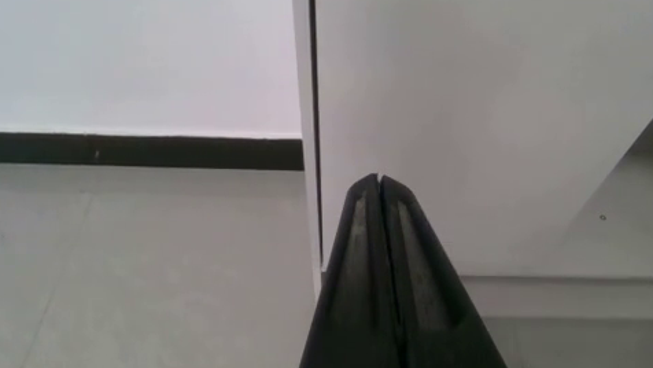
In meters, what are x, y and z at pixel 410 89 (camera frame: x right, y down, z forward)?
(0.062, -0.069, 0.328)

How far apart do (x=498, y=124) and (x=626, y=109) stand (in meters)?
0.10

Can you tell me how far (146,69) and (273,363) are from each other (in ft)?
1.53

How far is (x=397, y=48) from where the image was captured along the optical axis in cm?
30.3

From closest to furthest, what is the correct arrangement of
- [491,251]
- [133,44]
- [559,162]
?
[559,162] → [491,251] → [133,44]

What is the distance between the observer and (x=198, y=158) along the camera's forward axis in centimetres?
79.6

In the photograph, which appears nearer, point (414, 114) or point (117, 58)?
point (414, 114)

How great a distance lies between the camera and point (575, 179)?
39.6cm

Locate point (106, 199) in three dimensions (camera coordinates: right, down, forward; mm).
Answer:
(-383, 28, 779)

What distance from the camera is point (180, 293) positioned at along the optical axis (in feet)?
2.23

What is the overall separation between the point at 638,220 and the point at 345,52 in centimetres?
50.0

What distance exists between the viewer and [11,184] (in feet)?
2.62

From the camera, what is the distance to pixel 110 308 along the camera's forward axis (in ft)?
2.19

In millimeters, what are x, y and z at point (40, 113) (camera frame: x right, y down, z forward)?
(-466, -114, 739)

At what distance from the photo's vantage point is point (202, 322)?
65.4 cm

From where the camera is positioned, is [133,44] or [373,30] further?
[133,44]

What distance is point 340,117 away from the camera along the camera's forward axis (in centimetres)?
35.0

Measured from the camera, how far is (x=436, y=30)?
11.49 inches

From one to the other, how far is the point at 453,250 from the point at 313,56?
29.5cm

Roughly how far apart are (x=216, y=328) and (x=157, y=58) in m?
0.40

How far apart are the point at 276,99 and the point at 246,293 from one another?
0.997ft

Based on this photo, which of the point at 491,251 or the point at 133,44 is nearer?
the point at 491,251

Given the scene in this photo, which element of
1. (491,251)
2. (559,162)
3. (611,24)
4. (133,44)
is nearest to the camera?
(611,24)
